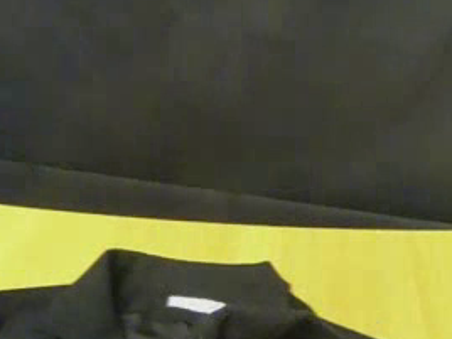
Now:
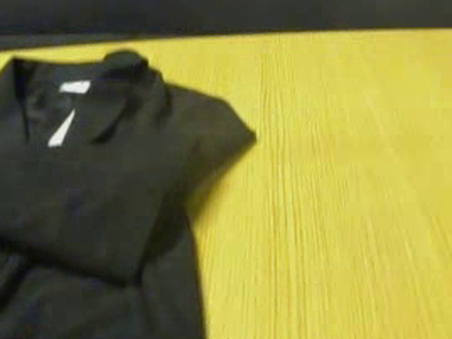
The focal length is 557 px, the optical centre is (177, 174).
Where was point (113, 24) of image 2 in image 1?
[215, 178]
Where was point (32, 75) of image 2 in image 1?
[131, 274]
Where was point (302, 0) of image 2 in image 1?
[449, 177]
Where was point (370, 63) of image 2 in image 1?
out of view
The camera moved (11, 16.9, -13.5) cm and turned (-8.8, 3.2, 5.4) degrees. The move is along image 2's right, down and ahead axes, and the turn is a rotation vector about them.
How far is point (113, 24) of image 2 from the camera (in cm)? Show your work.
In image 1: (215, 178)
Lens distortion: too large to triangulate
Depth ~ 88.7 cm
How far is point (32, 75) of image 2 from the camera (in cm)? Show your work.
In image 1: (131, 274)
Lens distortion: too large to triangulate
Depth ~ 67.3 cm
